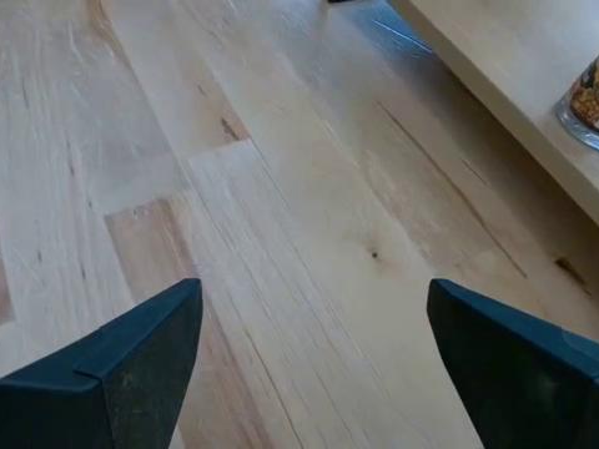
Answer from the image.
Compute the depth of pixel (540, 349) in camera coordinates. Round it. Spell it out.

Seven centimetres

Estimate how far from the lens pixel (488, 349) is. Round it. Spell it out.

Eight centimetres

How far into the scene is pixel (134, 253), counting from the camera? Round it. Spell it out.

Eighteen centimetres

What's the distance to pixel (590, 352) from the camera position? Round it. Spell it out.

Seven centimetres

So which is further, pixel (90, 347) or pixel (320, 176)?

Pixel (320, 176)

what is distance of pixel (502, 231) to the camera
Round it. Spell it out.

Twenty-two centimetres

